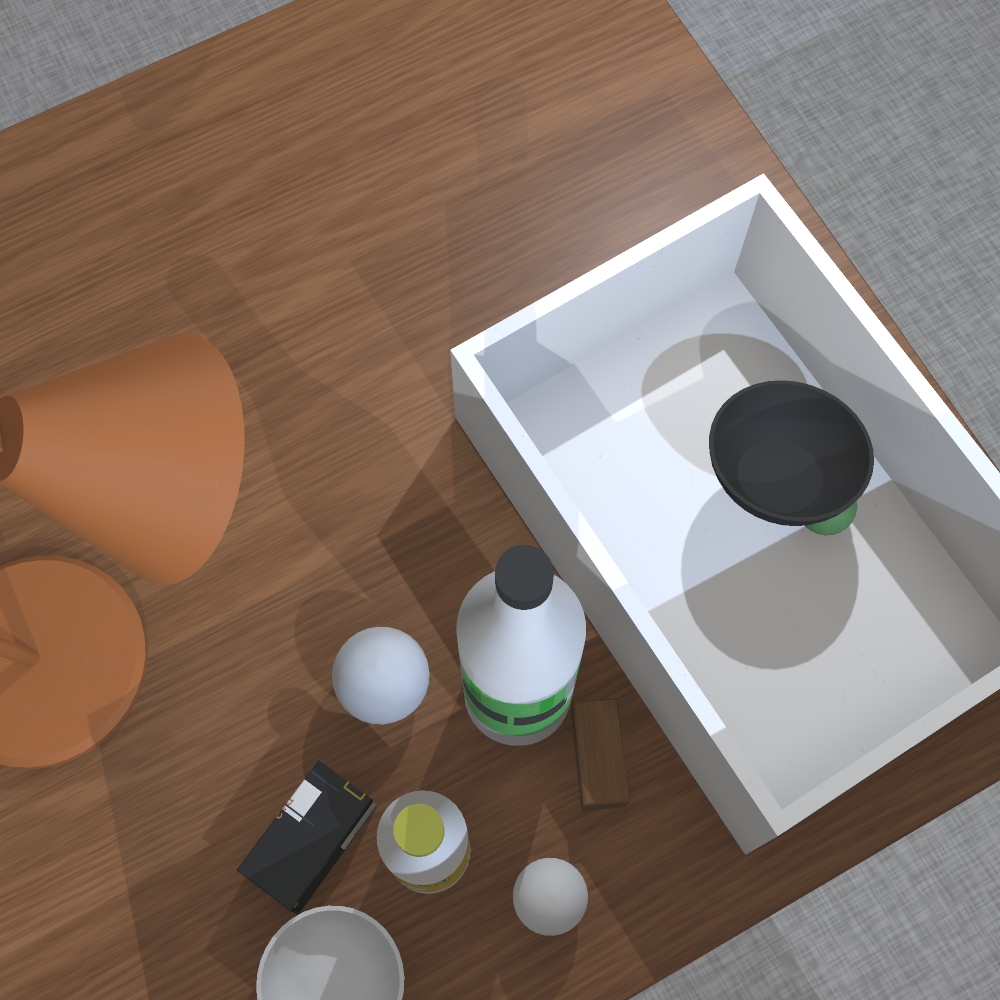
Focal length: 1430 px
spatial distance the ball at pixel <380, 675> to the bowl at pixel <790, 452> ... 33.5 cm.
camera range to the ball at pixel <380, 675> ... 94.6 cm.
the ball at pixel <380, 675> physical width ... 6.5 cm.
